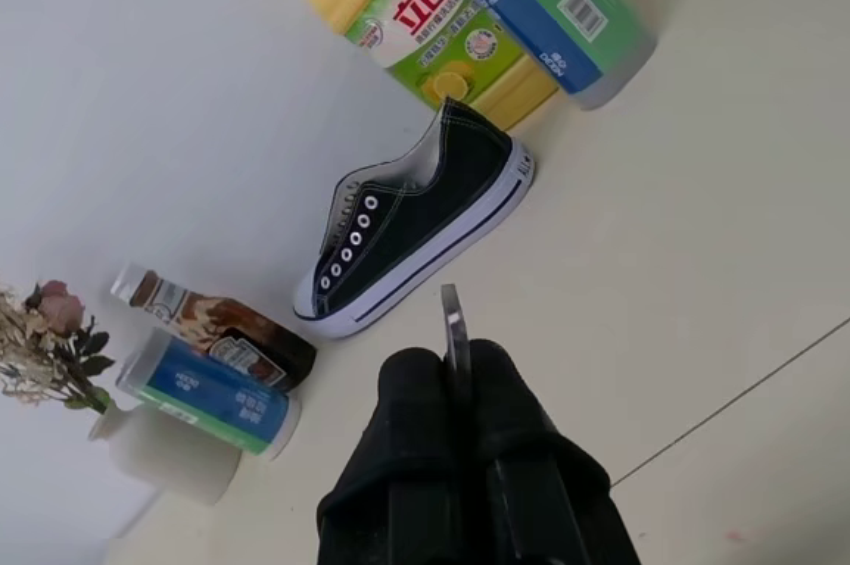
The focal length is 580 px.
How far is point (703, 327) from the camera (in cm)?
22.7
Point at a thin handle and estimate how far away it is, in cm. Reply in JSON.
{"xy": [451, 325], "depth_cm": 8.6}
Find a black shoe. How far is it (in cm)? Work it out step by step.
Position in the image: (414, 217)
Opposite edges: (360, 169), (439, 269)
Size in the image = sqrt((439 - 360)^2 + (269 - 169)^2) = 127 px
Real size: about 10.0 cm
Distance = focal length * real size / size in the image = 580 * 10.0 / 127 = 45.7 cm
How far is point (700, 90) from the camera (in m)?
0.30
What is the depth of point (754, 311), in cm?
21.2
